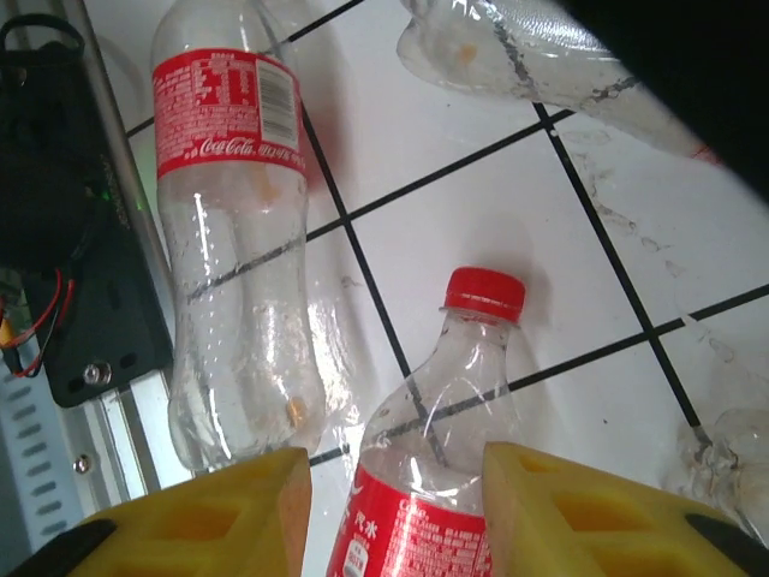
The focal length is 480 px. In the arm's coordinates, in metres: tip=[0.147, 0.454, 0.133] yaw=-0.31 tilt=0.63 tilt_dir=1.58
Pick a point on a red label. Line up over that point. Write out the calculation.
Red label: at (228, 105)
Going straight down, the gripper lands at: (447, 414)
Gap right in the picture ~ -0.074 m
Gap up in the picture ~ 0.117 m
Picture right, in the arm's axes = (cos(yaw), sin(yaw)) = (cos(-0.31), sin(-0.31)) = (0.952, -0.305)
Picture up, in the arm's axes = (-sin(yaw), cos(yaw)) = (0.305, 0.952)
Move = gap right * picture right + gap up * picture up = -0.074 * (0.952, -0.305) + 0.117 * (0.305, 0.952) = (-0.035, 0.134) m
Goal = tip + move = (0.147, 0.454) + (-0.035, 0.134) = (0.112, 0.588) m
Distance to move = sqrt((-0.035)**2 + 0.134**2) = 0.138 m
Lined up before the move (within 0.02 m)? 0.138 >= 0.02, so no
